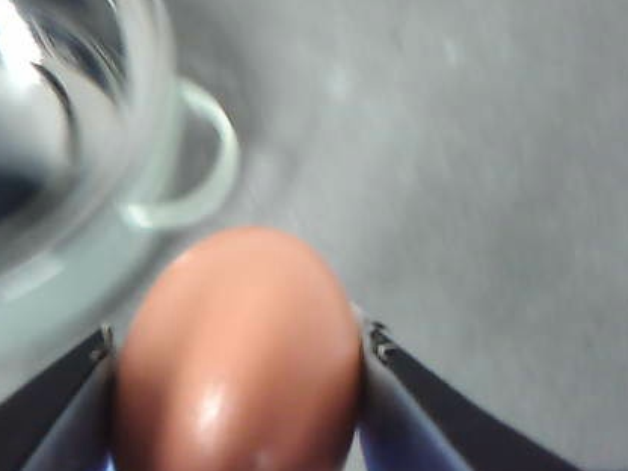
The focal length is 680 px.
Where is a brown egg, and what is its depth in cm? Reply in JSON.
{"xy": [236, 402], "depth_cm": 9.8}
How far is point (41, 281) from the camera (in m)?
0.28
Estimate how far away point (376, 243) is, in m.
0.43
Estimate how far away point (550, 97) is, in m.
0.47
